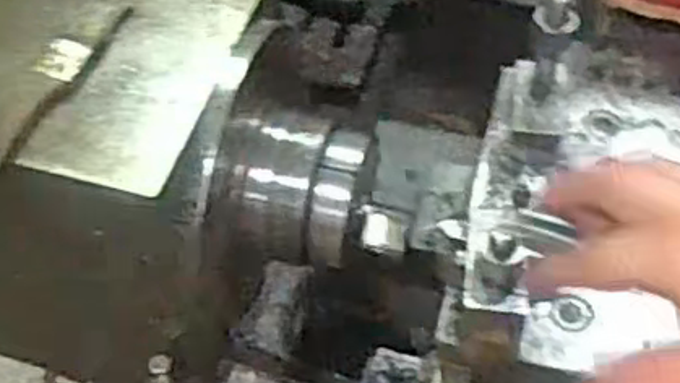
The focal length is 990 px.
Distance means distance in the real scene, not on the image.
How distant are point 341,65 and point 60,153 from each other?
35.5 centimetres

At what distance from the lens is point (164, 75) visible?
0.433 m

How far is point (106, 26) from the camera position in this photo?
444mm

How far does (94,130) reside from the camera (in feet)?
1.352

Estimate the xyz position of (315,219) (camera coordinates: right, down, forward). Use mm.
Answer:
(-11, 13, 459)

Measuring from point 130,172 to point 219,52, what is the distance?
7.5cm

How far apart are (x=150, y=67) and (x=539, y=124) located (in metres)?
0.211

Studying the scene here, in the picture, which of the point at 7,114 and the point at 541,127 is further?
the point at 541,127

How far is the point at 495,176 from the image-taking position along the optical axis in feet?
1.713

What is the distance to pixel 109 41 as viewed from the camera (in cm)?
44.1

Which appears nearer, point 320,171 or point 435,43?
point 320,171

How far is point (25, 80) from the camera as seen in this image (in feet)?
1.404

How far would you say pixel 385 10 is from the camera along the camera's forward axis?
2.465ft

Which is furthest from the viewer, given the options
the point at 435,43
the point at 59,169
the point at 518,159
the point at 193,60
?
the point at 435,43

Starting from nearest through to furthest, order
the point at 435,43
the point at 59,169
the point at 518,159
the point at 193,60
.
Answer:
the point at 59,169, the point at 193,60, the point at 518,159, the point at 435,43

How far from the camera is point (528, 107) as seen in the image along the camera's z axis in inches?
20.97

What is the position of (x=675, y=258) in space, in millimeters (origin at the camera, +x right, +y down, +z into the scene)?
(103, 20, 315)

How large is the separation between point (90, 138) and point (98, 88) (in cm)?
2.8

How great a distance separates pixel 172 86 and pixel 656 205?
208 mm

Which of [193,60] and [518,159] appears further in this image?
[518,159]

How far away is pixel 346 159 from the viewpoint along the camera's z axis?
0.461 meters

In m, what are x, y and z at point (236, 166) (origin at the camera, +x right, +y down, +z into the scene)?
(-0.048, -0.012, 0.457)

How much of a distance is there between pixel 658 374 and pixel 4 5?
33.0 centimetres
